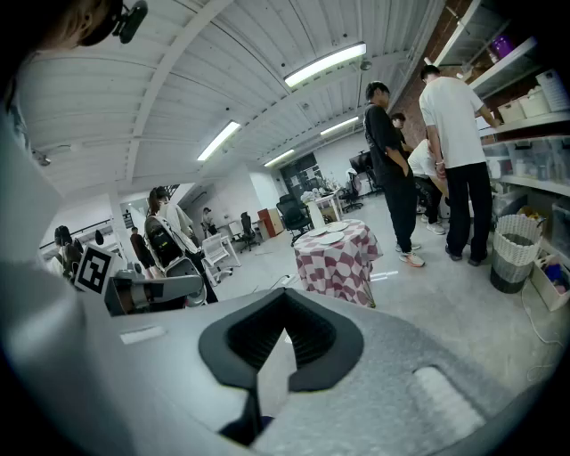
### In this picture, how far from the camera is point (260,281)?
~1.93m

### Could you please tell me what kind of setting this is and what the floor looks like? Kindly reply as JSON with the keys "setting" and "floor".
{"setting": "indoor workspace", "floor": "smooth, shiny and pale grey"}

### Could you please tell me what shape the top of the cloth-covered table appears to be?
The top of the cloth-covered table appears to be round.

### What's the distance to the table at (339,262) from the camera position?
~0.67m

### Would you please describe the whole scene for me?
This is a wide, fisheye view of a bright indoor workspace with a white ceiling and long strip lights. Several people are standing or working around the room, with storage shelves on the right and a small table draped in a checked cloth near the middle. Part of the gripper, with a dark ridged piece, fills the foreground.

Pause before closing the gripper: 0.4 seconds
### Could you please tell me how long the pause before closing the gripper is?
The pause before closing the gripper is 0.4 seconds.

